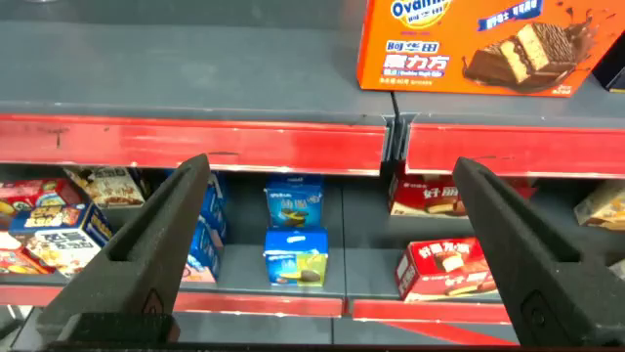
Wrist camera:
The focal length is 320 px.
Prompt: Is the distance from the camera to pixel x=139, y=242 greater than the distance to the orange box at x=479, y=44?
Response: no

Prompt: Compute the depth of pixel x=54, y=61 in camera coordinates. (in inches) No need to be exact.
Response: It's 12 inches away.

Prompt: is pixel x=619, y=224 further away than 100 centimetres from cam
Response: no

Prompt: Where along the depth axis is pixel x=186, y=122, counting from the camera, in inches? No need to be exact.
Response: 10 inches.

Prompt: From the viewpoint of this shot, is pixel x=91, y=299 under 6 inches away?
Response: yes

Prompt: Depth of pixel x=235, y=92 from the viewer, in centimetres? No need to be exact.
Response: It's 26 centimetres away.

